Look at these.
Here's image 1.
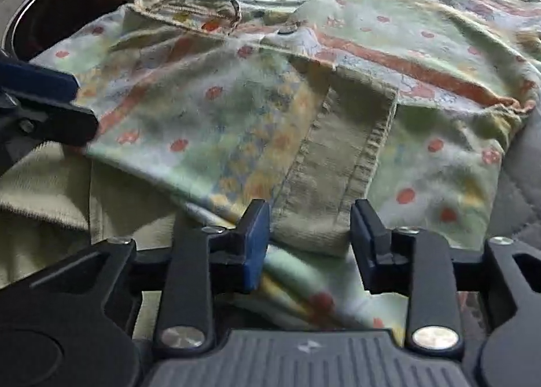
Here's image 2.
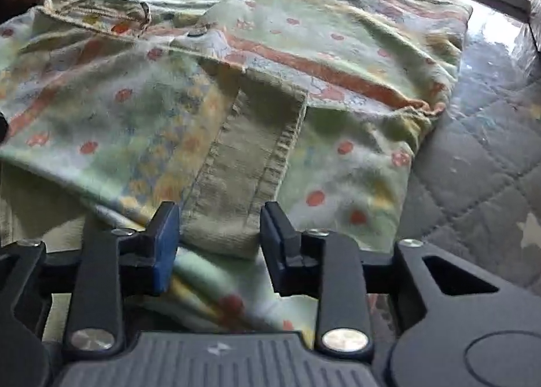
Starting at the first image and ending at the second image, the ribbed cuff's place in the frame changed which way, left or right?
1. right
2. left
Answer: 2. left
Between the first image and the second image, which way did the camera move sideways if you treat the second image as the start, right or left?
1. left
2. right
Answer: 1. left
